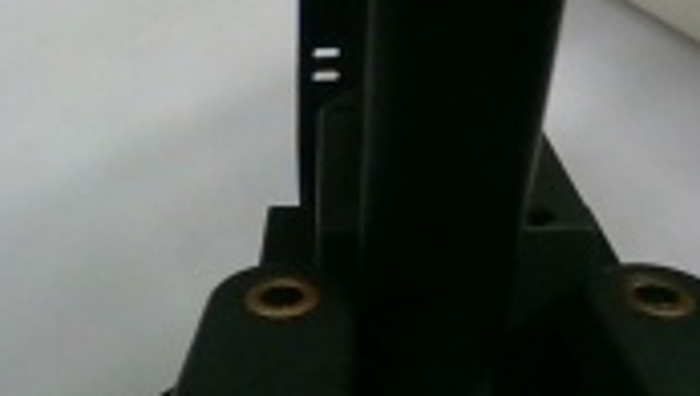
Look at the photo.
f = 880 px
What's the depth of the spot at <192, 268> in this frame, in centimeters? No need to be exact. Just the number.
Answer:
25
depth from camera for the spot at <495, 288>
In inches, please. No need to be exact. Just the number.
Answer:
3
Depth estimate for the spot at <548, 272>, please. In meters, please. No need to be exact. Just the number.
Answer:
0.08
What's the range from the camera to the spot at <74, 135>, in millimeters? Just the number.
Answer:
283
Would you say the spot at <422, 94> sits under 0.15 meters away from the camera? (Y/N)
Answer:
Y
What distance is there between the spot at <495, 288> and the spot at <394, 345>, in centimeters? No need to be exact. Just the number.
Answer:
1
